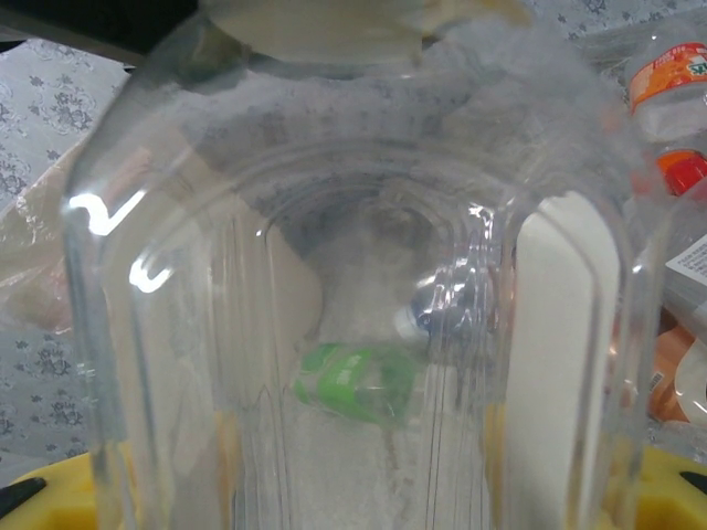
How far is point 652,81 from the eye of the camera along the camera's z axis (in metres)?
0.320

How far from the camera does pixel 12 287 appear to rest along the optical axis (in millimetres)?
352

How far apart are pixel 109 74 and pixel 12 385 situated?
0.444m

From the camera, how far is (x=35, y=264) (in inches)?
13.70

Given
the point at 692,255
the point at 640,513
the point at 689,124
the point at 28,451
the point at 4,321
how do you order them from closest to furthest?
the point at 640,513
the point at 692,255
the point at 689,124
the point at 4,321
the point at 28,451

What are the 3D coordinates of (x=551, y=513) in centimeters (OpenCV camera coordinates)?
(2.6, 3.3, 5.6)

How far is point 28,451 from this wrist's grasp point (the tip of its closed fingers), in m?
0.760

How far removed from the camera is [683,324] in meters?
0.207

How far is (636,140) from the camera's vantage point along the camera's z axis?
0.325 metres

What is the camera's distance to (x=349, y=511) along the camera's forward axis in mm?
77

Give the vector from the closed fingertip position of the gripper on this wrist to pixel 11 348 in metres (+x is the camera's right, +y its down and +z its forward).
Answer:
(-0.463, 0.076, 0.480)

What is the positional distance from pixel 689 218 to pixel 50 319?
1.557 ft

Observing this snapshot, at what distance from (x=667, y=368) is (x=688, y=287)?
0.043m

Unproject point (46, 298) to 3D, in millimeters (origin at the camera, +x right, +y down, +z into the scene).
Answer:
(-262, 28, 363)

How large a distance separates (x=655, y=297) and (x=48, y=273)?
428 millimetres

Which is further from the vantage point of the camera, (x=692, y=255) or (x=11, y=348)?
(x=11, y=348)

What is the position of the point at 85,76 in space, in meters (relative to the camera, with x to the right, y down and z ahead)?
(-0.337, -0.236, 0.534)

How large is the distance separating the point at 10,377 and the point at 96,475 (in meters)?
0.689

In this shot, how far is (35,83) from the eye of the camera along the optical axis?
1.705 feet

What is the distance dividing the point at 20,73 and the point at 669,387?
69.1cm

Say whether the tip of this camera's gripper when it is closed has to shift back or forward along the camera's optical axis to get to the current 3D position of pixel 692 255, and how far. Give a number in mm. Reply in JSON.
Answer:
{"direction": "forward", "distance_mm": 121}

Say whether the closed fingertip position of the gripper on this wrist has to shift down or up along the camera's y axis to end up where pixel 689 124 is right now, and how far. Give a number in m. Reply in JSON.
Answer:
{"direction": "up", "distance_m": 0.135}

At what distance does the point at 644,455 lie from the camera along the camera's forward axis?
0.067 m

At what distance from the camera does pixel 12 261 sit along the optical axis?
341mm

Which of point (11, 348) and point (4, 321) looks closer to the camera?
point (4, 321)

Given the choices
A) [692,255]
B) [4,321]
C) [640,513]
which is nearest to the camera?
[640,513]

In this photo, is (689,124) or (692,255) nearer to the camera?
(692,255)
